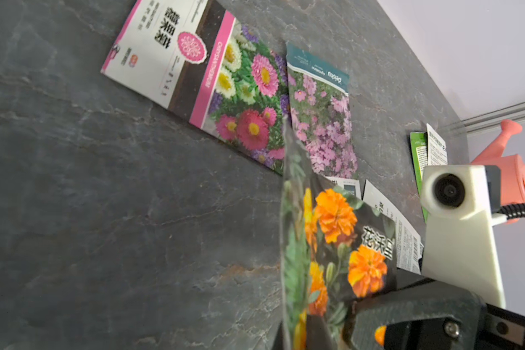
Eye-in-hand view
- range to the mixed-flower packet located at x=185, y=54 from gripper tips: 7.9 inches.
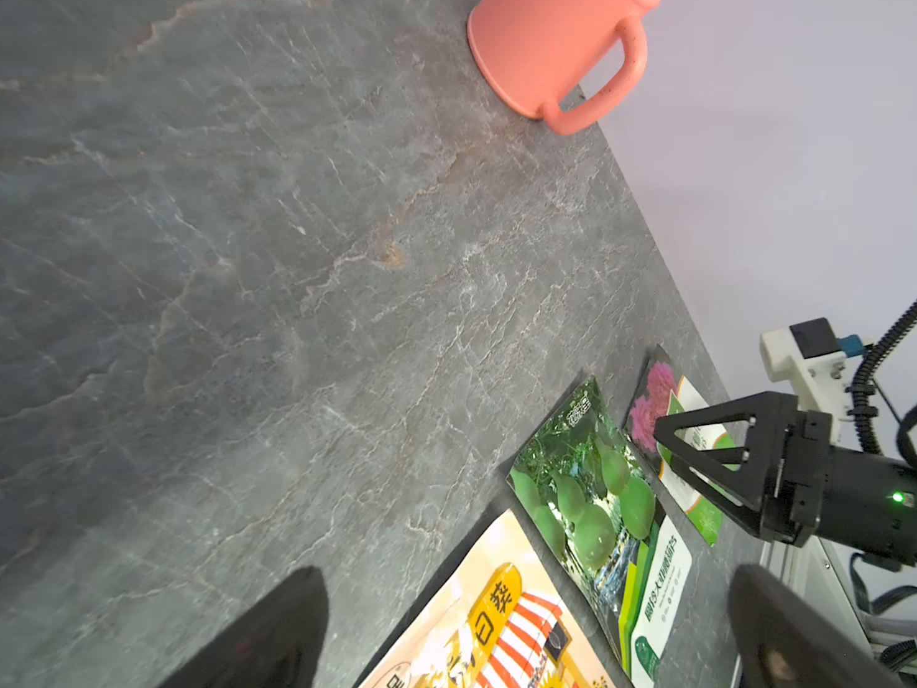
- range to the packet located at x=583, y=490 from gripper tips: 8.0 inches.
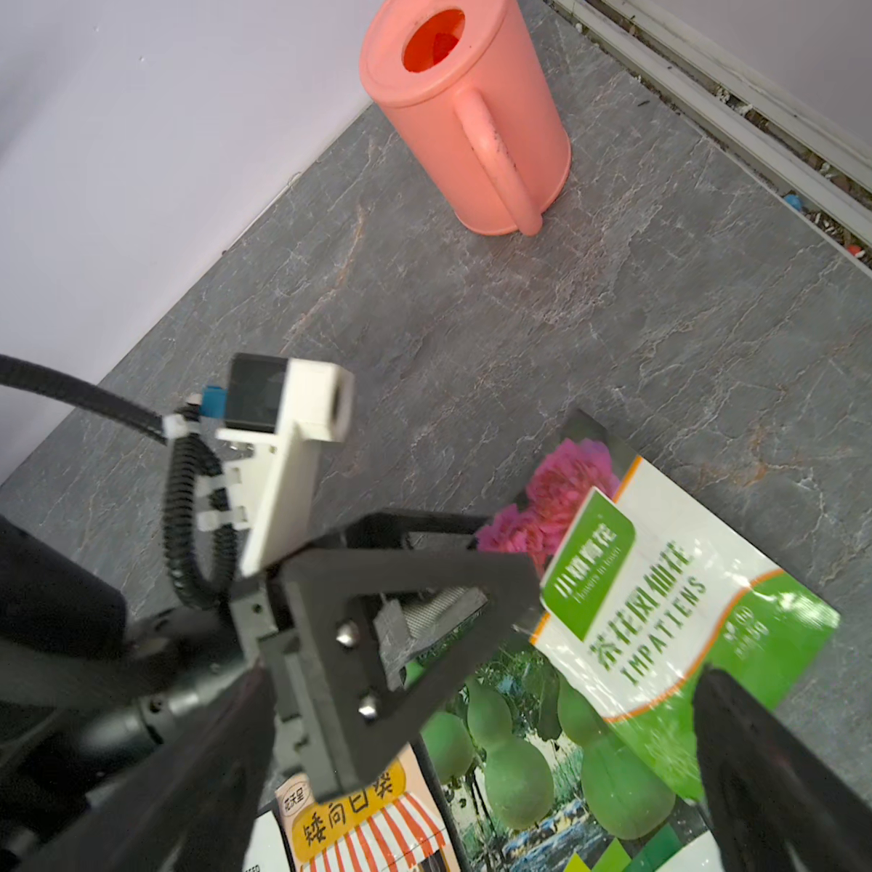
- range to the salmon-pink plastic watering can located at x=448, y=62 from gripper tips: 10.6 inches.
